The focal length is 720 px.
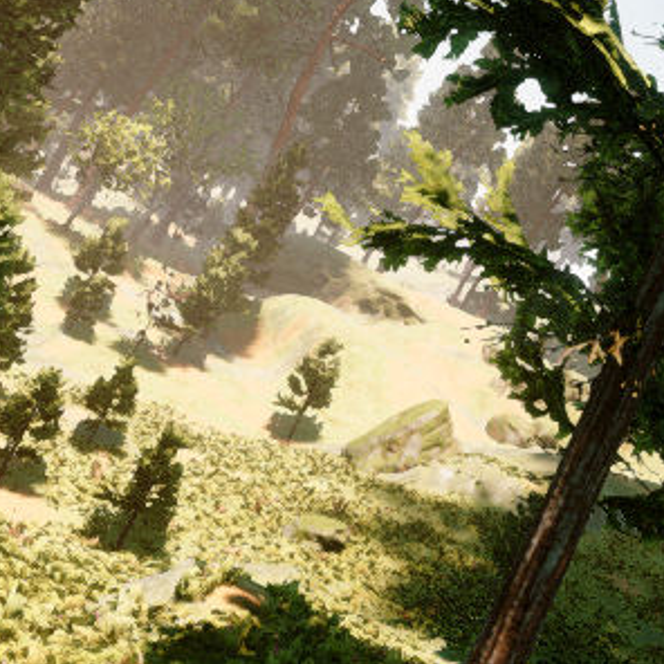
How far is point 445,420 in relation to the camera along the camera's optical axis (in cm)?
3871

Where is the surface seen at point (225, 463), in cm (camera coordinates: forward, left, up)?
(3128, 404, -509)

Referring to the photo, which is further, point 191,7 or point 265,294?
point 265,294

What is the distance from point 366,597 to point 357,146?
59711 mm

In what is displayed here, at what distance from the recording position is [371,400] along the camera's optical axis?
51521 mm

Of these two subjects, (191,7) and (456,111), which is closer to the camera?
(191,7)

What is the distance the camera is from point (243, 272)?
52338 mm

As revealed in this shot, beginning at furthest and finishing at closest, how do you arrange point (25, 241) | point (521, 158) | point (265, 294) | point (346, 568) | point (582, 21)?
point (265, 294) > point (521, 158) > point (25, 241) > point (346, 568) > point (582, 21)

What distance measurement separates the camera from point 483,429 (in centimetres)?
5876

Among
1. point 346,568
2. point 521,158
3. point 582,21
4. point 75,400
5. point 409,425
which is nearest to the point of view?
point 582,21

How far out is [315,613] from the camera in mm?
13306

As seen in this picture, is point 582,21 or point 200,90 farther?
point 200,90

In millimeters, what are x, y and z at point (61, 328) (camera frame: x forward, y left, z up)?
(43514, 14754, 584)

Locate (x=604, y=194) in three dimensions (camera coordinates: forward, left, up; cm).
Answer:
(1858, -755, 382)

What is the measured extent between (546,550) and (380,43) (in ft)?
235

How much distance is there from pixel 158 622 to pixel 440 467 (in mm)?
26686

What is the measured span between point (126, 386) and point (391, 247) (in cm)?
1945

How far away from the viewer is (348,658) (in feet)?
35.6

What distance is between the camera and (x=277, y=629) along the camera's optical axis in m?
11.5

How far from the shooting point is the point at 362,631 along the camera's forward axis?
1724 cm

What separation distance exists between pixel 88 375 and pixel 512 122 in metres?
34.5

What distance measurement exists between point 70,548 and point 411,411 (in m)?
22.1

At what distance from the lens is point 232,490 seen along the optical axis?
28.1m
